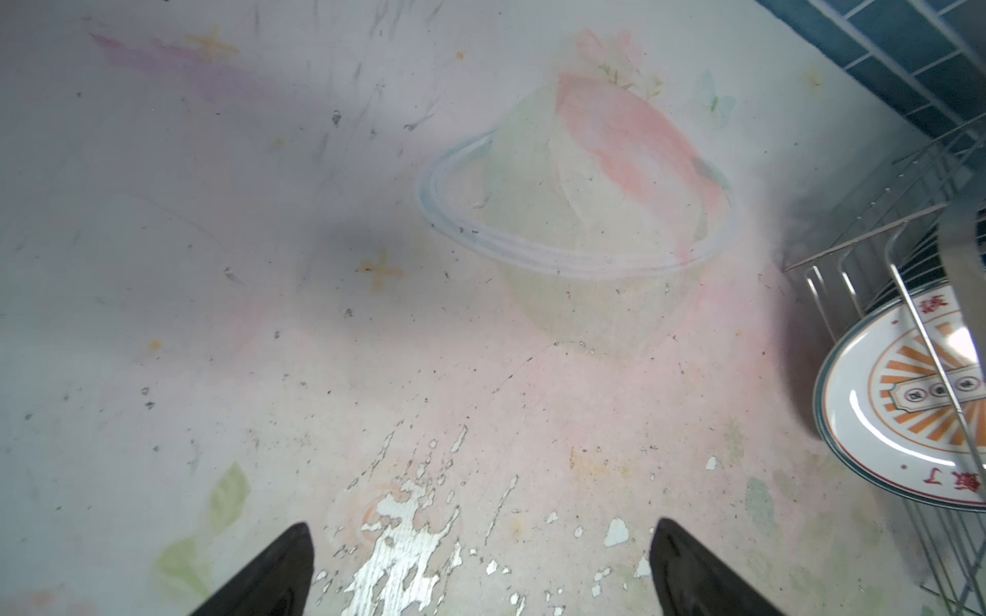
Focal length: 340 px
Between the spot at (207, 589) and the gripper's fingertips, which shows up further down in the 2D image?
The spot at (207, 589)
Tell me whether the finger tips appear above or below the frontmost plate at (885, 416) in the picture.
Below
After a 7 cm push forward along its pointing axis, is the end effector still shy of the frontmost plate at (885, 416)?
Yes
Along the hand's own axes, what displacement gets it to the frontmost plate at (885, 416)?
32.1 cm right, 8.5 cm down, 15.2 cm forward
